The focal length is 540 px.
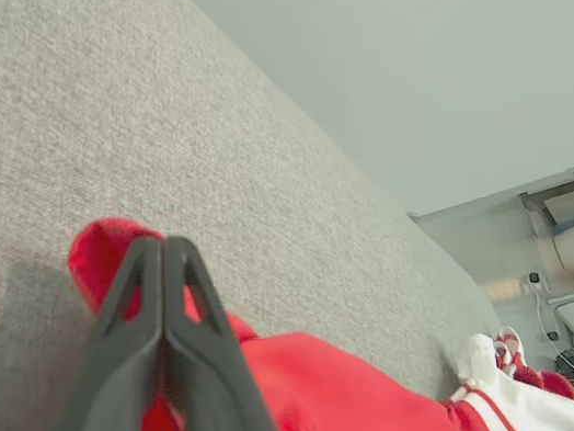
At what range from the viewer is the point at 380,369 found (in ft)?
0.877

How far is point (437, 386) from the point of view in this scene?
0.336m

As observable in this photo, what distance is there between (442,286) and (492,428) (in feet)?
0.445

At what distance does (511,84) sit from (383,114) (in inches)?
5.65

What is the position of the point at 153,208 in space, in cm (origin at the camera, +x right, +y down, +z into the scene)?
(-4.0, -0.2, 16.0)

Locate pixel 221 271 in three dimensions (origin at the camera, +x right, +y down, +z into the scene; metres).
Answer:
(-0.021, 0.019, 0.180)

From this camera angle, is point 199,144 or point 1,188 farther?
point 199,144

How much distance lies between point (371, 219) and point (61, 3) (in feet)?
0.803

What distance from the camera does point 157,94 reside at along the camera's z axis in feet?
0.620

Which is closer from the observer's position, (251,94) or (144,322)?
(144,322)

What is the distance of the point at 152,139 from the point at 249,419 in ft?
0.409

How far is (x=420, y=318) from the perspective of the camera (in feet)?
1.170

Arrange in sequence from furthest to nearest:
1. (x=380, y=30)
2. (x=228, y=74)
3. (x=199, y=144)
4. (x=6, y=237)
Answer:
(x=380, y=30) > (x=228, y=74) > (x=199, y=144) > (x=6, y=237)

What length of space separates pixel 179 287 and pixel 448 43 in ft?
2.109

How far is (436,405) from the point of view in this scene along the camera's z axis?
29.6 centimetres

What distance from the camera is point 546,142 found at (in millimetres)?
815

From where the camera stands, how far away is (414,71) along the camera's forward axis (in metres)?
0.698

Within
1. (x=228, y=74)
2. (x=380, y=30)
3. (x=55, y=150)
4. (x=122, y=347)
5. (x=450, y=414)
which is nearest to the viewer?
(x=122, y=347)

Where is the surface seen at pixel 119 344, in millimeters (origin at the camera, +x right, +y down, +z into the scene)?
(-23, 19, 73)

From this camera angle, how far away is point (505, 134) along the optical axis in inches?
31.39

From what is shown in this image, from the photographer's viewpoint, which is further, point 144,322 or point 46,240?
point 46,240

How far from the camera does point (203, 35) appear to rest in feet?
0.831

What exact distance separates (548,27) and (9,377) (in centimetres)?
68.9
